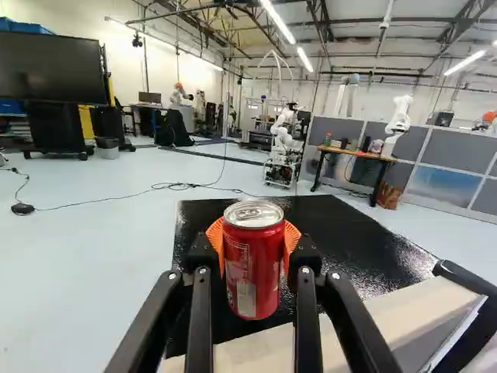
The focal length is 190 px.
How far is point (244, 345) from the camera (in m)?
0.180
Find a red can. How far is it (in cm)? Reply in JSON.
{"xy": [254, 223], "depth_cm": 15.7}
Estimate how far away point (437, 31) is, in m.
5.163
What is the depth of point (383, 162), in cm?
280.8
